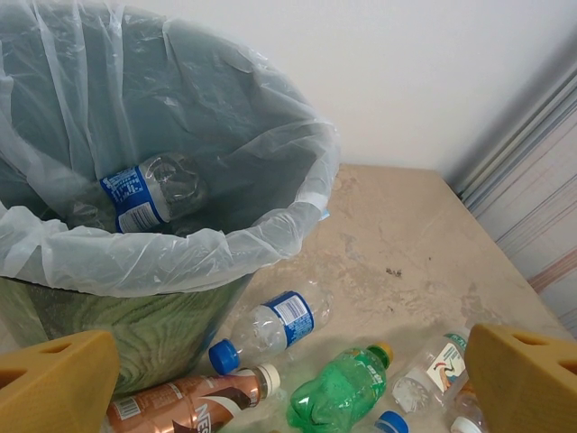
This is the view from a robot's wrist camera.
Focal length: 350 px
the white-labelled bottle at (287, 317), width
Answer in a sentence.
The real width of the white-labelled bottle at (287, 317) is roughly 5.3 cm.
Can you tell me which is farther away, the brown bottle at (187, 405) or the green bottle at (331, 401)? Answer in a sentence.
Of the brown bottle at (187, 405) and the green bottle at (331, 401), the one sitting further away is the green bottle.
